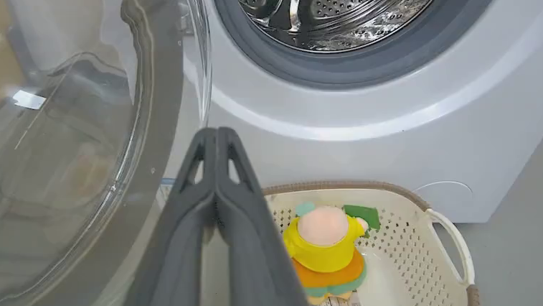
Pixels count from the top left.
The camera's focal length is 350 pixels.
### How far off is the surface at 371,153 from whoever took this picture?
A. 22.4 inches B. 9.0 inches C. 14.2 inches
A. 22.4 inches

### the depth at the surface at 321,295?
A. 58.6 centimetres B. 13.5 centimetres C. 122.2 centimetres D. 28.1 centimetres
A. 58.6 centimetres

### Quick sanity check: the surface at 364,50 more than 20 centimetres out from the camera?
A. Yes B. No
A. Yes

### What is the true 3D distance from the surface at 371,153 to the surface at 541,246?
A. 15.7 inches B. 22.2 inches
A. 15.7 inches

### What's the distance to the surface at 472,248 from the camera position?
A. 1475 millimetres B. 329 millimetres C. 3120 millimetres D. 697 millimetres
D. 697 millimetres

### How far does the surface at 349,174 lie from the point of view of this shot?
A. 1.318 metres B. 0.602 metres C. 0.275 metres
B. 0.602 metres

